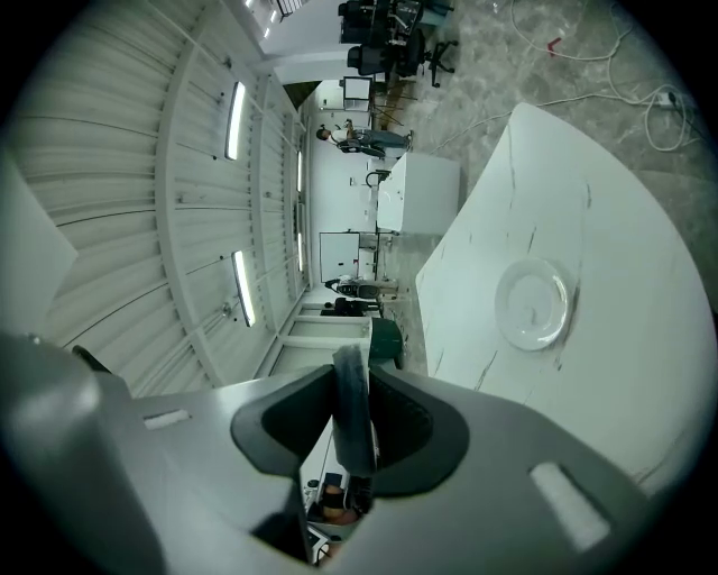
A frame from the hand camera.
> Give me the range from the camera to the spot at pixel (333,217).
5.05 meters
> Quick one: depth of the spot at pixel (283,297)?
4.68 meters
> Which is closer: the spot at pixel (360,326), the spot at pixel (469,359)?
the spot at pixel (469,359)
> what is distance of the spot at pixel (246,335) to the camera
2.85 meters
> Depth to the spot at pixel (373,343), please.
3.19 meters
